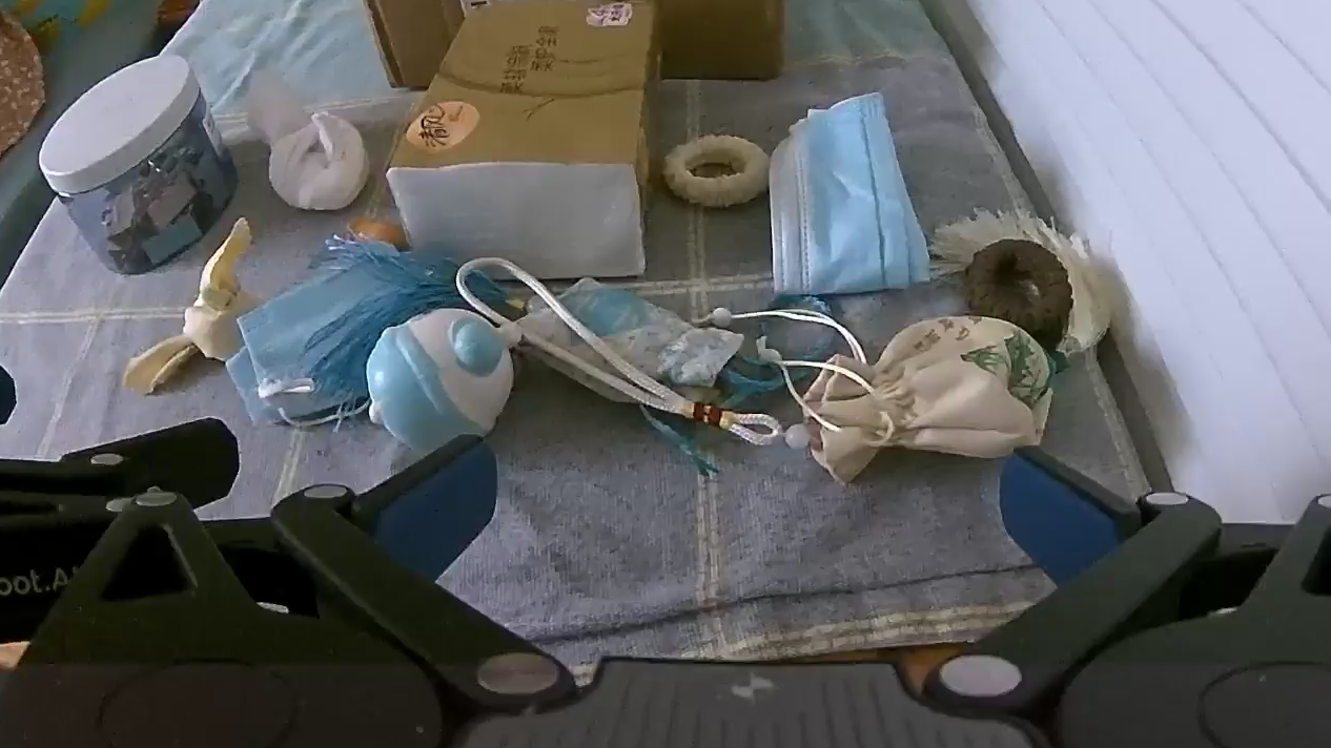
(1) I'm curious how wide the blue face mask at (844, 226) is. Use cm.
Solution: 5.3 centimeters
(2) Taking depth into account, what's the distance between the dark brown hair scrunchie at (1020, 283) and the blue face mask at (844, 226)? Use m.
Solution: 0.075 meters
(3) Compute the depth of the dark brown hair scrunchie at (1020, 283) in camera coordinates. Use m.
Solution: 0.302 meters
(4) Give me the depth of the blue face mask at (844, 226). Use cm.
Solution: 30.1 centimeters
